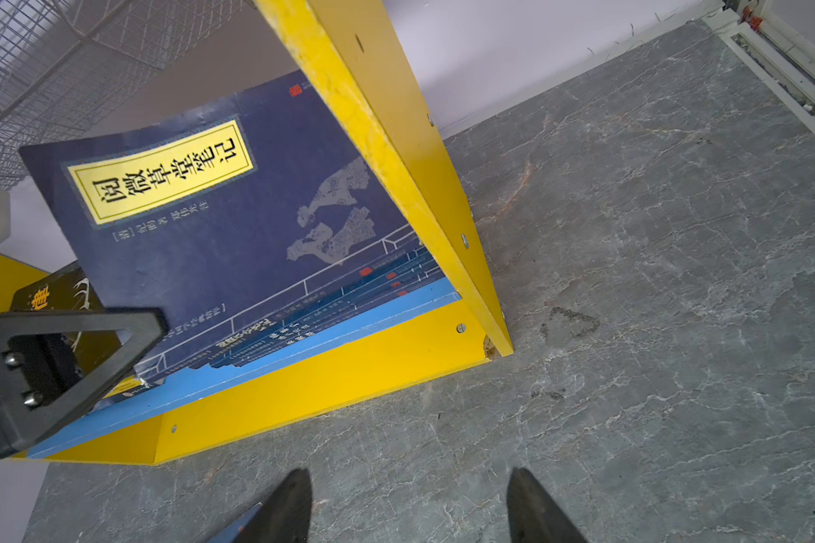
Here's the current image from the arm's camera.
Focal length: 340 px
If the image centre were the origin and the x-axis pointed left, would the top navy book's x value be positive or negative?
Positive.
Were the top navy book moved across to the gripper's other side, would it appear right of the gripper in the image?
Yes.
